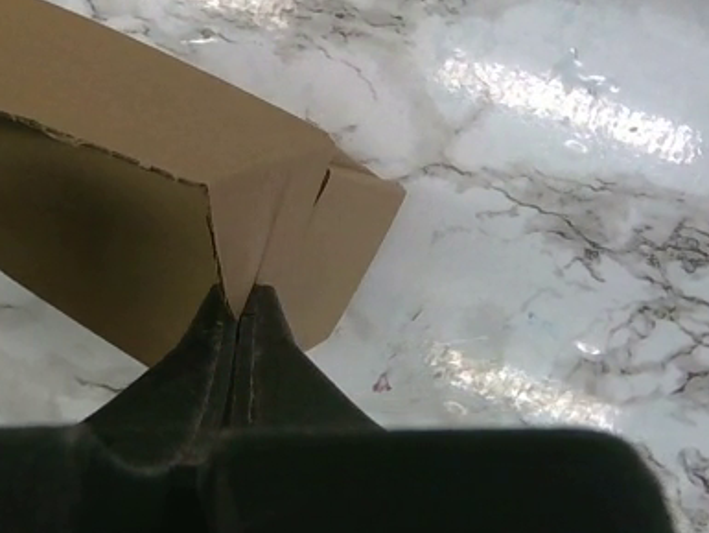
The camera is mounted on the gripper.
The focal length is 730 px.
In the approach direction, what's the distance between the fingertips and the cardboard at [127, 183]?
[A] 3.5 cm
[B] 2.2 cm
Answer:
A
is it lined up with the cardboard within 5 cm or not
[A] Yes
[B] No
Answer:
A
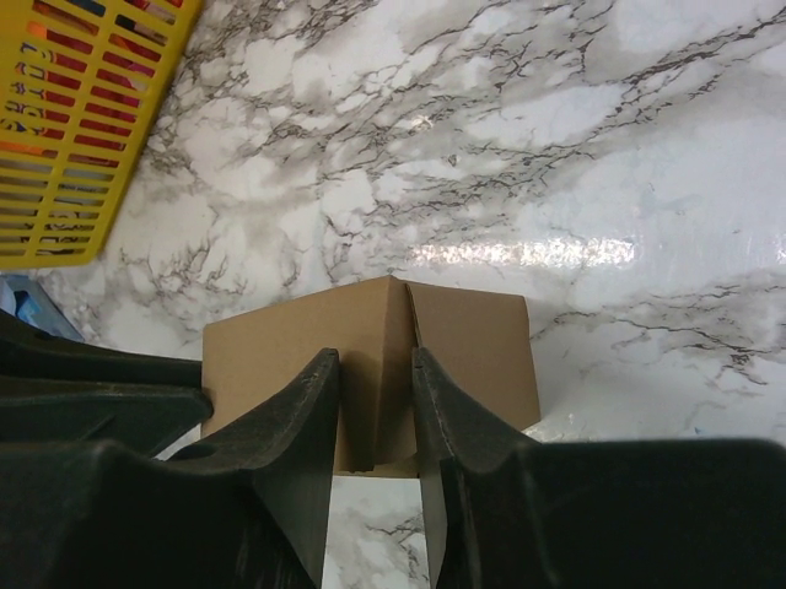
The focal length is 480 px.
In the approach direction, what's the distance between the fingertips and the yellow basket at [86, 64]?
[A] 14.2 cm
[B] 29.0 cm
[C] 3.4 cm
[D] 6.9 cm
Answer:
B
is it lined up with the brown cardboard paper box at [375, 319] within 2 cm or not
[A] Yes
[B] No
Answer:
A
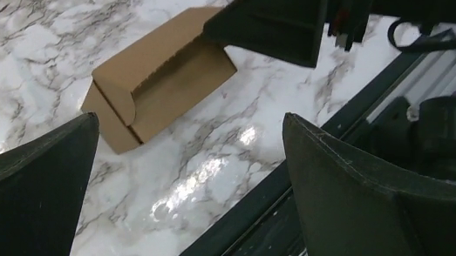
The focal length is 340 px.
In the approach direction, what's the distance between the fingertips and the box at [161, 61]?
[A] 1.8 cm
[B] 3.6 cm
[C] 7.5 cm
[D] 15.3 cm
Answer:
C
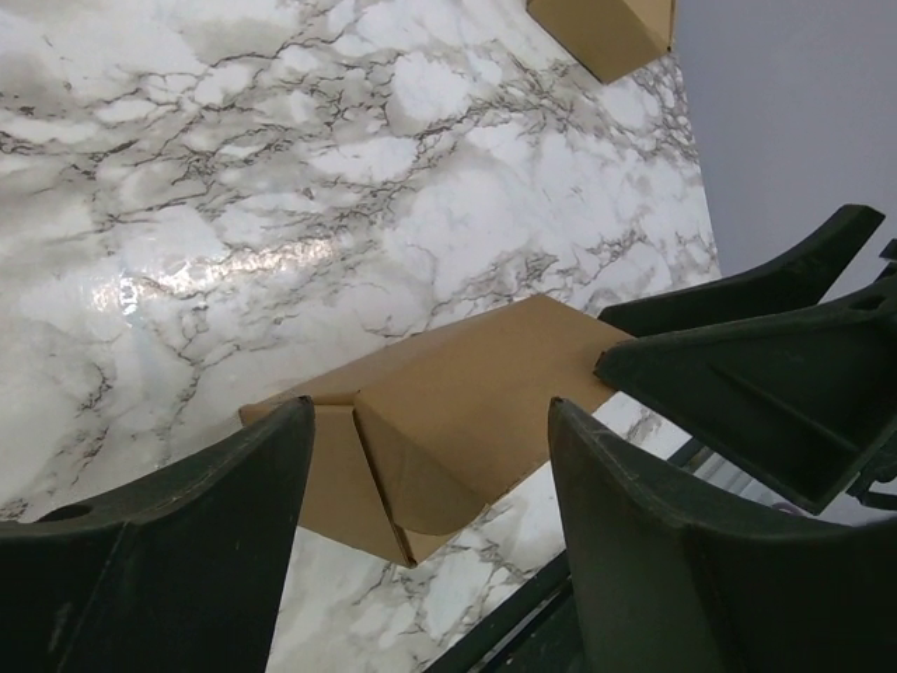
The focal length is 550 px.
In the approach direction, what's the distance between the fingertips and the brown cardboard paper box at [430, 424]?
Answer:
0.9 cm.
